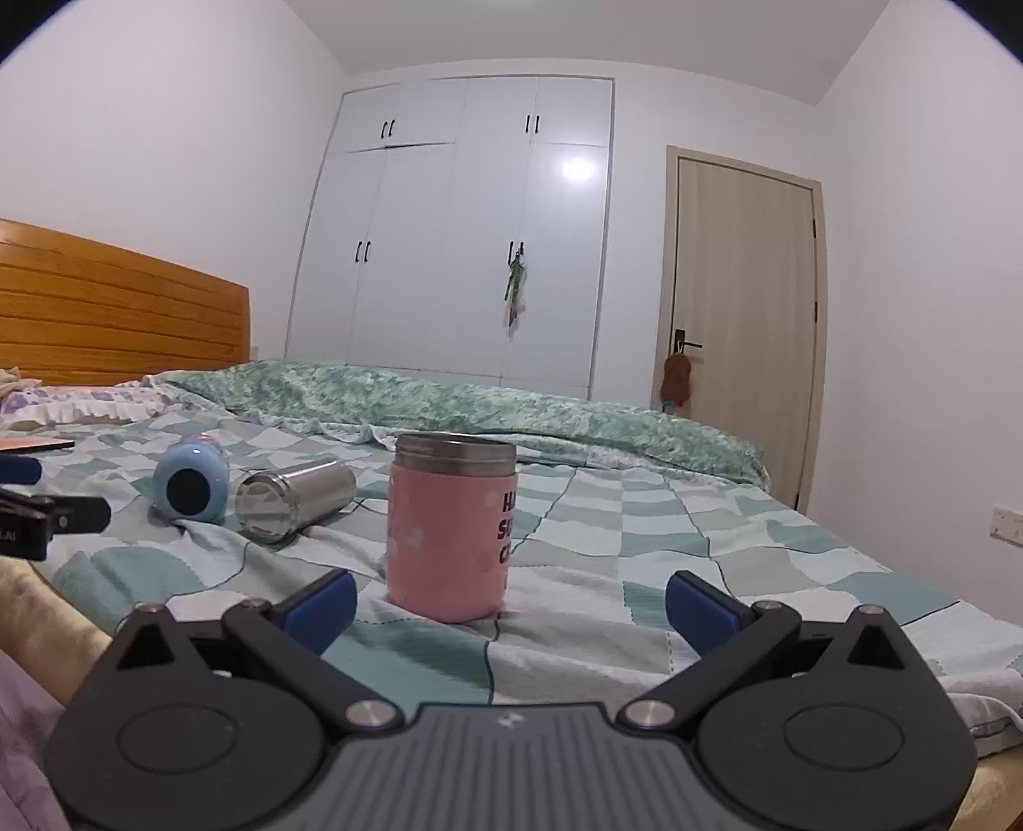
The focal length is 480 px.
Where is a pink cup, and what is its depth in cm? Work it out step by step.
Position in the image: (452, 486)
Edges: (388, 523), (510, 533)
Span in pixels = √((510 - 388)² + (533 - 523)²) = 122 px
Actual span ≈ 7.5 cm
Distance from the camera = focal length · actual span / span in pixels = 480 · 7.5 / 122 = 29.5 cm
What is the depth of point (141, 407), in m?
0.991
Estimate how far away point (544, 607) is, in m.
0.306
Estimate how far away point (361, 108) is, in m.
2.276
